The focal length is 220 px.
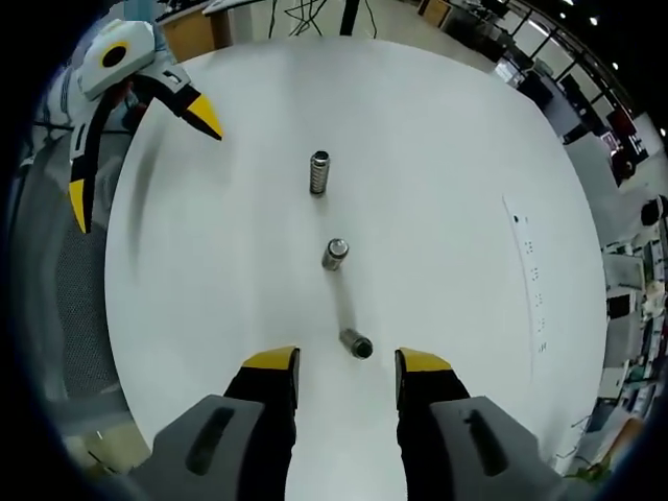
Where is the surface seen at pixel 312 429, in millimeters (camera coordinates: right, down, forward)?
(-29, 167, 161)

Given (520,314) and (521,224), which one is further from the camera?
(521,224)

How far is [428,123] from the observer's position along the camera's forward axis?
10.49 inches

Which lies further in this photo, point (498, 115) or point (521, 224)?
point (498, 115)

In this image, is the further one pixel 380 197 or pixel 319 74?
pixel 319 74

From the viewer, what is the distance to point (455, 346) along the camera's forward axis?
20.1 centimetres

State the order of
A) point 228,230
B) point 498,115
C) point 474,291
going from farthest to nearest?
1. point 498,115
2. point 474,291
3. point 228,230

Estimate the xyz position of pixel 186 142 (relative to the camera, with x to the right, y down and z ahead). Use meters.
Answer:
(-0.202, -0.145, 0.204)

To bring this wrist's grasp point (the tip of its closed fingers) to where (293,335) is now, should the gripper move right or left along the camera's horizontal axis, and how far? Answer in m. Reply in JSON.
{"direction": "left", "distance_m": 0.047}

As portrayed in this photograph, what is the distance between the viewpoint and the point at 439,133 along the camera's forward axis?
26.6cm

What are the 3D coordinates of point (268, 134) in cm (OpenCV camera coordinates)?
(-8.7, -14.2, 22.1)

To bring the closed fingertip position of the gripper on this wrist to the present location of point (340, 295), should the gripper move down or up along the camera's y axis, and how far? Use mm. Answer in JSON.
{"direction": "up", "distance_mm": 25}

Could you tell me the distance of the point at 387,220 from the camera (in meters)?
0.218

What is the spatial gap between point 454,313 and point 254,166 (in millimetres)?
265

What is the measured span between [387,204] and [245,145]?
17.4cm

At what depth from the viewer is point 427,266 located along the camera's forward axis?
0.704ft

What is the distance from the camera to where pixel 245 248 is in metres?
0.190

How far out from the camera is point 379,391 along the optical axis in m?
0.180

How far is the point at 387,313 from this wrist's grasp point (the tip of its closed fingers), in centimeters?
8.2

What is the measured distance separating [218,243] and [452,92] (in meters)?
0.474

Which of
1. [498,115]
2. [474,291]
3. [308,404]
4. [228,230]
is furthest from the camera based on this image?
[498,115]

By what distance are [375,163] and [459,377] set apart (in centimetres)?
26.1

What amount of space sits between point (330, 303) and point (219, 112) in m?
0.287

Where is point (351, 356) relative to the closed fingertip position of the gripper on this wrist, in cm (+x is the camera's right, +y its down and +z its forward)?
(0.3, 3.0, 5.9)

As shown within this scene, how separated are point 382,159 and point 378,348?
202 mm

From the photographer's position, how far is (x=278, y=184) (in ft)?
0.686

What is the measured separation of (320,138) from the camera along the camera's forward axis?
22.9 cm
